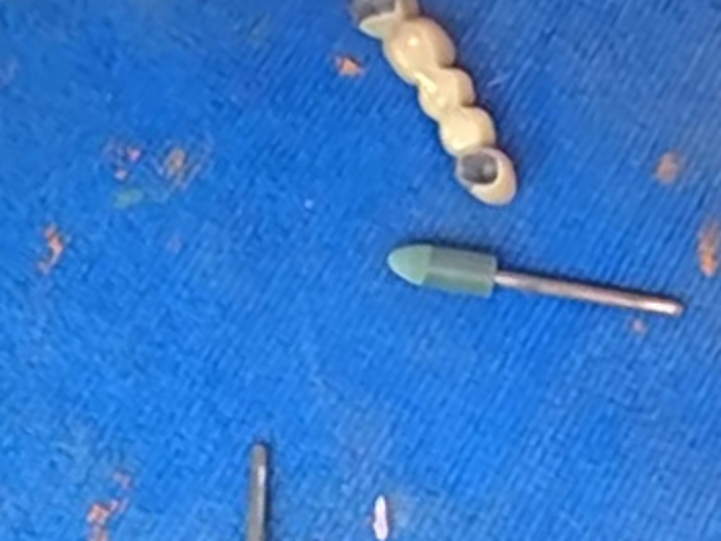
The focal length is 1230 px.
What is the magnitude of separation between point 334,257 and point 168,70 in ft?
0.123

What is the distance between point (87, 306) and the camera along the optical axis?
6.89 inches

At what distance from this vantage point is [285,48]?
0.594 feet

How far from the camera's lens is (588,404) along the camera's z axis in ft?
0.563

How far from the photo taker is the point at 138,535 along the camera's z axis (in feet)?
0.556

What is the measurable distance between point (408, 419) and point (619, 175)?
4.7 centimetres

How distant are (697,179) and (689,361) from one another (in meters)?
0.027

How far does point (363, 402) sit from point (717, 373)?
50 millimetres

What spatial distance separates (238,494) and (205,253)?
0.111ft

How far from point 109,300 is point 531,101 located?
2.65 inches

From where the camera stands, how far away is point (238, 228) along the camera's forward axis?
177 millimetres

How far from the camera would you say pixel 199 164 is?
17.8cm

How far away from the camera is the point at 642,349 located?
17.2cm

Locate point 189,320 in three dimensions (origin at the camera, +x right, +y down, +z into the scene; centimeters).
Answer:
(-2.4, 0.7, 17.5)

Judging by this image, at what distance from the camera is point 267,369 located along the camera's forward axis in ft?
0.568

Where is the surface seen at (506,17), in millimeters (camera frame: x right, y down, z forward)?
(22, -38, 182)

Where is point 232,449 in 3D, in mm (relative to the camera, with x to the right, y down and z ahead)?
(-17, 24, 171)

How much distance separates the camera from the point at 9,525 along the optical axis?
0.558 feet
